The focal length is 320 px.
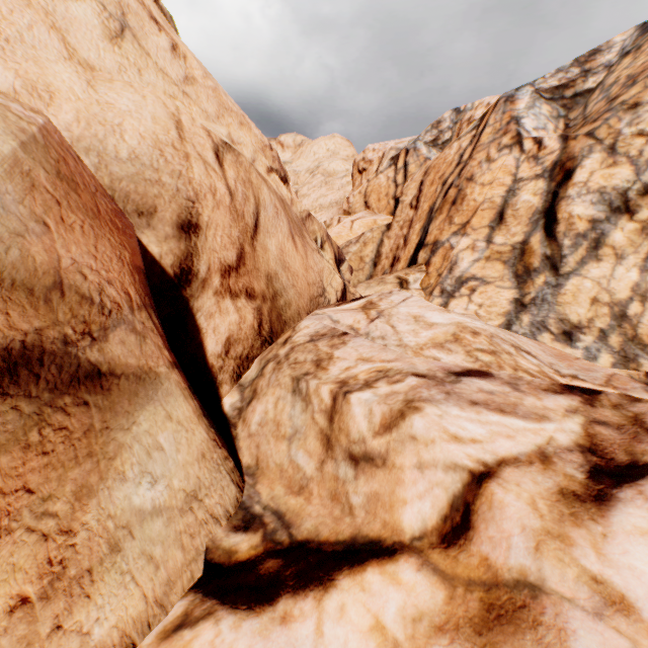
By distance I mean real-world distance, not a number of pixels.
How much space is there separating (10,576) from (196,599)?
4.41 feet

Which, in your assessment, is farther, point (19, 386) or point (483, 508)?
point (19, 386)

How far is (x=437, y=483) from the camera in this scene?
2559 mm

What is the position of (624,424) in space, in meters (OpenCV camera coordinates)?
(2.72, 0.91, 2.93)

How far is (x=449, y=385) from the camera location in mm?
3395

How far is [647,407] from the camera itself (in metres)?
3.05

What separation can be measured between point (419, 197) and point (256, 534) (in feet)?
68.4

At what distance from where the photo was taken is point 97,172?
14.6ft

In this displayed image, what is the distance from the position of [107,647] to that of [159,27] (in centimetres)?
1036

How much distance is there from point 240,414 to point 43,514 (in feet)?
9.31

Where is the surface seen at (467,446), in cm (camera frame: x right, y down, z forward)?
(115, 98, 260)

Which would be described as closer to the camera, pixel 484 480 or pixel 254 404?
pixel 484 480

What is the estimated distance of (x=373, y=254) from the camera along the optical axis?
23.3m

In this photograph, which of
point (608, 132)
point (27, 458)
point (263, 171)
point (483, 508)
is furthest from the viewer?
point (608, 132)

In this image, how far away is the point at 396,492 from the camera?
2.83m

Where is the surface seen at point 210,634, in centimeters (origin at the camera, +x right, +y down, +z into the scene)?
(-85, 232, 242)

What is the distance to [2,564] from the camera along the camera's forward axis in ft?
7.13

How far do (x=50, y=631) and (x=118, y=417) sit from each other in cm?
154

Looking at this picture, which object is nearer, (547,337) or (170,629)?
(170,629)

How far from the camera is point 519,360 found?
16.6ft

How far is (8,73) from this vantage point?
407 centimetres

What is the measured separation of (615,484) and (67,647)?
4070mm

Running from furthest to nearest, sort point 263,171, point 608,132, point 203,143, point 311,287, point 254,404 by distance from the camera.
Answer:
point 608,132 → point 263,171 → point 311,287 → point 203,143 → point 254,404
